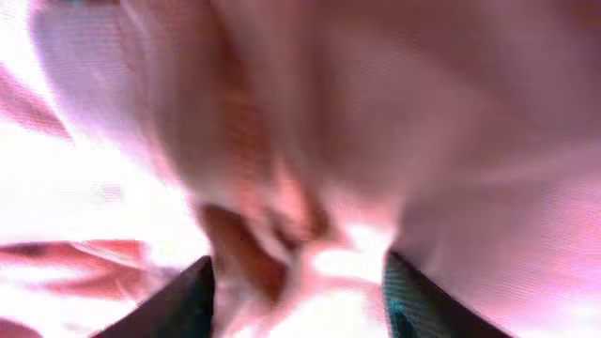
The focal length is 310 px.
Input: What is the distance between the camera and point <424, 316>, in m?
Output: 0.067
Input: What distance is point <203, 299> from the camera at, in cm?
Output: 8.2
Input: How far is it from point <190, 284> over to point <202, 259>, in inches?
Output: 0.6
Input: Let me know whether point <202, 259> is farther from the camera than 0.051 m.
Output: yes
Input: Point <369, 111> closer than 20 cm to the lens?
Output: yes
